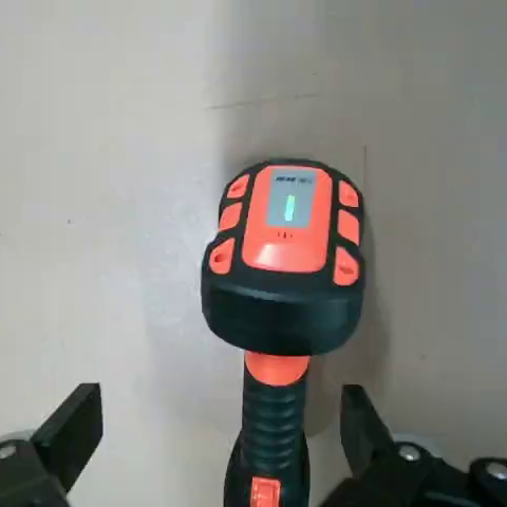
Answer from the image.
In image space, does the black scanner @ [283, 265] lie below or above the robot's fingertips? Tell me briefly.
The black scanner @ [283, 265] appears above the robot's fingertips in the picture.

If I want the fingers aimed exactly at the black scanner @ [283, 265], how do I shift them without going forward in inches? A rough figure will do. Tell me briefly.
1 inch right and 2 inches up, then it's aligned.

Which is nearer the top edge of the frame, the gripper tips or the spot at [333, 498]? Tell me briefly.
The gripper tips are closer to the top edge than the spot at [333, 498].

